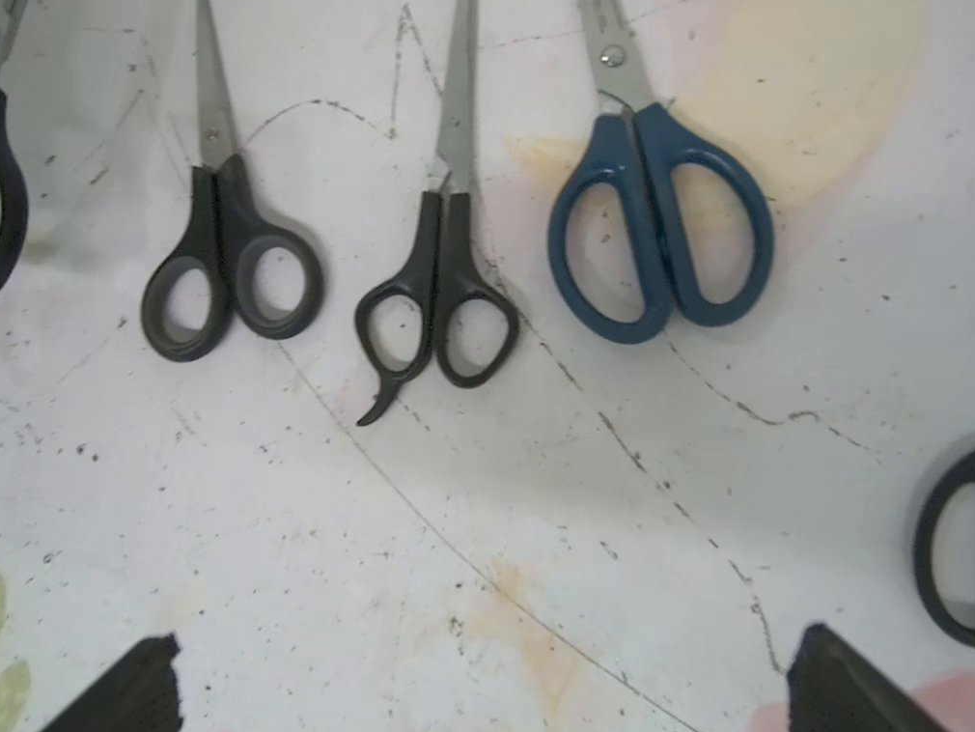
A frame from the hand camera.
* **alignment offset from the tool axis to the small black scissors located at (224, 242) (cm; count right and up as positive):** (-9, 0)
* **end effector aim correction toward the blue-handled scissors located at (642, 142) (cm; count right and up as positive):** (5, 4)
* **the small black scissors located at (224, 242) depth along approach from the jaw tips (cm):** 15
